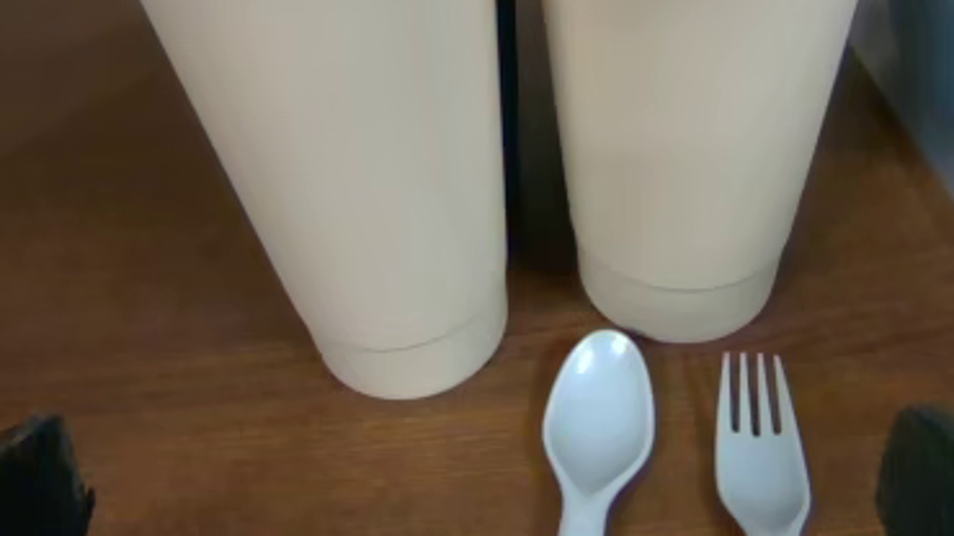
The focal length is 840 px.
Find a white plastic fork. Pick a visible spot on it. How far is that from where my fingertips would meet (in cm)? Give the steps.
Where the fingertips would meet: pixel (482, 455), depth ≈ 9.5 cm
White plastic fork: pixel (759, 454), depth ≈ 24.4 cm
Ahead = object depth − fingertip depth = 24.4 − 9.5 = 14.9 cm
Right of the fingertips ≈ 8.0 cm
Down from the fingertips ≈ 5.3 cm
Straight-line distance = √(ahead² + right² + down²) = √(14.9² + 8.0² + 5.3²) = 17.7 cm
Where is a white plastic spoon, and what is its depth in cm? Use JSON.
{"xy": [599, 413], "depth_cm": 25.7}
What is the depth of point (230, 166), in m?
0.215
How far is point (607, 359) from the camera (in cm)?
26.6
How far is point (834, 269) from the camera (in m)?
0.300
